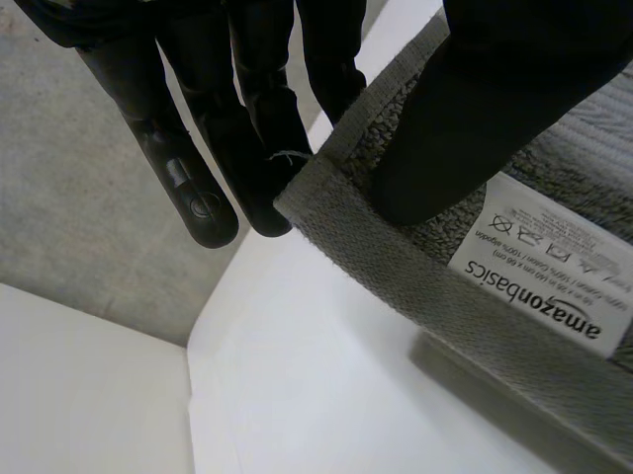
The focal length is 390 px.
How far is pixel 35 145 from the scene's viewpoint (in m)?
0.53

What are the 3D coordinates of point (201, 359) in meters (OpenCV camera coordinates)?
(-0.170, 0.175, 0.565)

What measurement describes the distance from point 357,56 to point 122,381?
0.60 metres

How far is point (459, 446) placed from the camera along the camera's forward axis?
0.19 metres

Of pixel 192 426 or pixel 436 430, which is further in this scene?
pixel 192 426

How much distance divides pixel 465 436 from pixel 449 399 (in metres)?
0.02

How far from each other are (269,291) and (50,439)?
25.7cm

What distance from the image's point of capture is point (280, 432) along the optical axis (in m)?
0.32

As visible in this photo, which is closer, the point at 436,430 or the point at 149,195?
the point at 436,430

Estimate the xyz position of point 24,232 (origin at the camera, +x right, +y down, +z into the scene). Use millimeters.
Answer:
(-417, -11, 547)

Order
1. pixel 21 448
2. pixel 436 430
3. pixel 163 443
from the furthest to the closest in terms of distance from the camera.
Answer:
pixel 163 443, pixel 21 448, pixel 436 430

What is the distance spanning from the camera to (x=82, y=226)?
0.57m

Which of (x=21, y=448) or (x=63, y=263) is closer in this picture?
(x=21, y=448)

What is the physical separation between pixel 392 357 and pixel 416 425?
0.05 m

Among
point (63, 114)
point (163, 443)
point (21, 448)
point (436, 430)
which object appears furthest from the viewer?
point (63, 114)

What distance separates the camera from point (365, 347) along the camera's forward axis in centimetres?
28.6

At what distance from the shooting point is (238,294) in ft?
1.84

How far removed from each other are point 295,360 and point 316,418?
0.07 meters

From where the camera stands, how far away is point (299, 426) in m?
0.30

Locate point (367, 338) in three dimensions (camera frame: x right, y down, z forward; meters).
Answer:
(0.037, 0.073, 0.289)

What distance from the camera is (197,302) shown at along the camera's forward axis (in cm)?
66.8

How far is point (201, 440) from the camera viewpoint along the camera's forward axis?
43.3 cm

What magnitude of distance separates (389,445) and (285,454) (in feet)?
0.36
